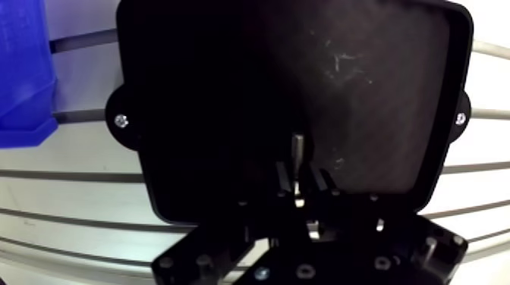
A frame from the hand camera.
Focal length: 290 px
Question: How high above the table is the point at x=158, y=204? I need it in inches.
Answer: about 0.7 in

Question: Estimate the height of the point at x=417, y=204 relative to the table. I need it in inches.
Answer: about 0.8 in

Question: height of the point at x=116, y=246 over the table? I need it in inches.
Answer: about 0.0 in

